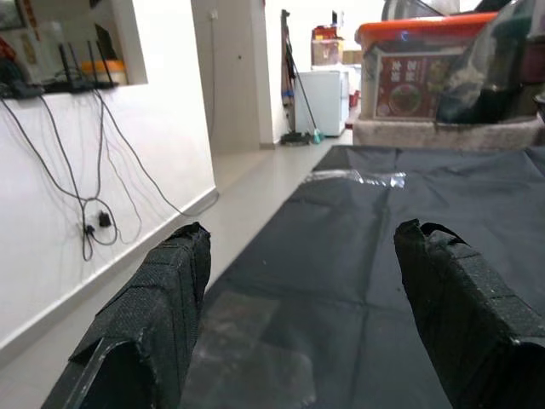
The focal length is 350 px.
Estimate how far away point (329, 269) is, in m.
0.356
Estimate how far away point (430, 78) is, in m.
1.015
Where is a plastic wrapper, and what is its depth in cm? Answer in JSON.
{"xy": [377, 179], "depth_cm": 58.1}
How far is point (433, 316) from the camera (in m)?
0.082
